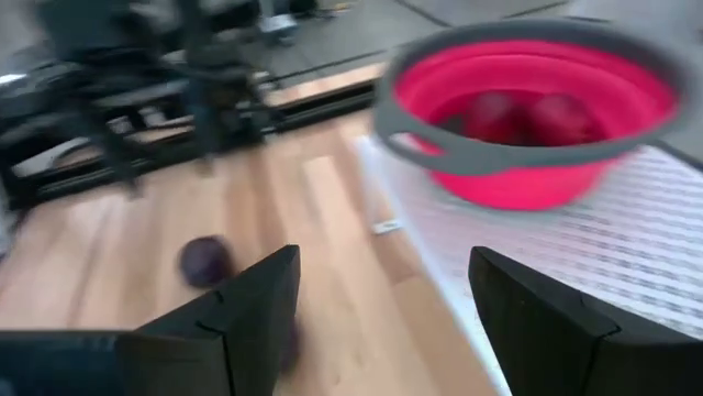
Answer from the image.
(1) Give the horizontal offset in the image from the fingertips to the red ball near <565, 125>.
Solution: Right: 15.7 centimetres.
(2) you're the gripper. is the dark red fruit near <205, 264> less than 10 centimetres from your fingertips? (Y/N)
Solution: N.
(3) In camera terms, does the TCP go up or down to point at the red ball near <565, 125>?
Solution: Up.
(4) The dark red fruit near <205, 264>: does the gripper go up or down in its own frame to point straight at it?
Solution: Down.
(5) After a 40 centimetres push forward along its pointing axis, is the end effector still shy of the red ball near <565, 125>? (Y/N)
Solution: N.
